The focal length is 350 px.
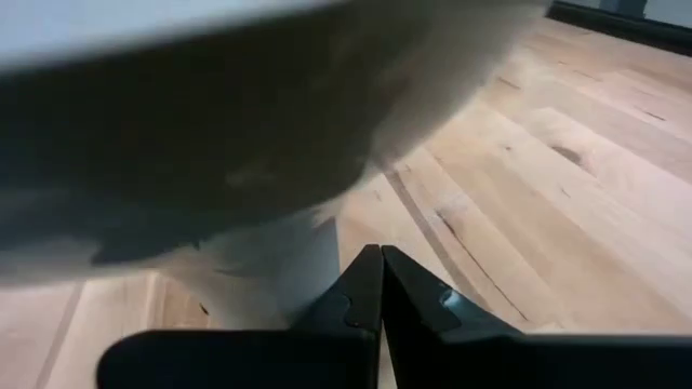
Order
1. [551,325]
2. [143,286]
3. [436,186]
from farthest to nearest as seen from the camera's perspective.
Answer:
[436,186], [143,286], [551,325]

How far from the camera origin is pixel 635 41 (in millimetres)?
410

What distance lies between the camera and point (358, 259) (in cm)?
9.3

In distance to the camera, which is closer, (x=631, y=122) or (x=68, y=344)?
(x=68, y=344)

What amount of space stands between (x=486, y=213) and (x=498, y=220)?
1.0cm

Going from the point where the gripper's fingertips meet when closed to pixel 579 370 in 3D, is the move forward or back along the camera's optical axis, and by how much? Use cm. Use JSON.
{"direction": "back", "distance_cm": 7.4}

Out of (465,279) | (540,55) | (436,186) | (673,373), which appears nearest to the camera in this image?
(673,373)

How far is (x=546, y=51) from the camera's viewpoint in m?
0.425

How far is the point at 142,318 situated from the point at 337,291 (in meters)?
0.184

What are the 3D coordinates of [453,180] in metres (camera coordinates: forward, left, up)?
(0.262, -0.080, 0.012)

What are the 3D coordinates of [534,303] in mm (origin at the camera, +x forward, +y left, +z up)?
(178, -96, -54)

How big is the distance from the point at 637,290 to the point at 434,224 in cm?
10.9

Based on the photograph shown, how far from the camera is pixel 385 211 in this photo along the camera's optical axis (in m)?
0.246

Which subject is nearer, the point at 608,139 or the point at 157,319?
the point at 157,319

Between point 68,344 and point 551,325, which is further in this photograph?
point 68,344

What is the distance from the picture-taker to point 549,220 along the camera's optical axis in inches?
8.60

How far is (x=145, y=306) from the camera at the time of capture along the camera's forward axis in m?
0.210

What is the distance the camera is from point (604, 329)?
16.3cm

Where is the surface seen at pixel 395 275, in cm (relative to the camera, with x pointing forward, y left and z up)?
(8.3, -1.2, -1.8)

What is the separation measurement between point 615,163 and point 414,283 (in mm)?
255

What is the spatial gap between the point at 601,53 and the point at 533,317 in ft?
1.237

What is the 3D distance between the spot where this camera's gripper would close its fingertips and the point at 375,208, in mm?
142

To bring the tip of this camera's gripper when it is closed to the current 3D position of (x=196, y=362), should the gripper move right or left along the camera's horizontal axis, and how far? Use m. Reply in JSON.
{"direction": "left", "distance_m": 0.026}

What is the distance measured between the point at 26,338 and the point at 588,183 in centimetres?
36.9

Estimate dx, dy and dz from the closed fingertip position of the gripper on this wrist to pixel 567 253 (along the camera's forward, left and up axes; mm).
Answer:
(89, -115, -14)

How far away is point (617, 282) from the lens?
0.591ft

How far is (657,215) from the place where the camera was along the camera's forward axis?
21.1 centimetres
